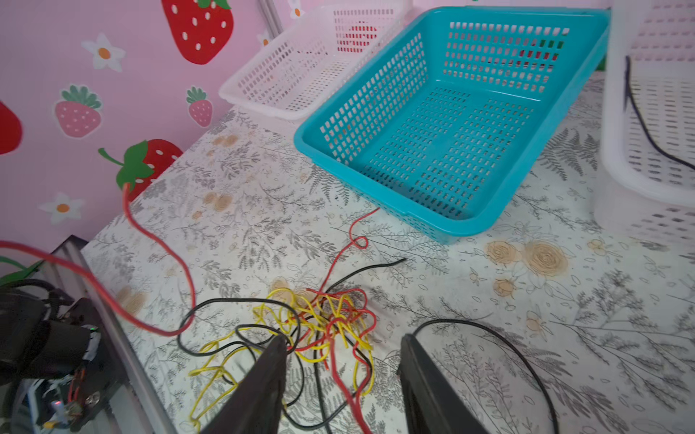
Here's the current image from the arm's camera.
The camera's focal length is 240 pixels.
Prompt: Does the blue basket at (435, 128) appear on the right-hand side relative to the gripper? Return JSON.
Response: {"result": true}

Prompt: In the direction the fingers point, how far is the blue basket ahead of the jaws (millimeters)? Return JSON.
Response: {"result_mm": 363}

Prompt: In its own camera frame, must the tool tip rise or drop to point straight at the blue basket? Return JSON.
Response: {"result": "up"}

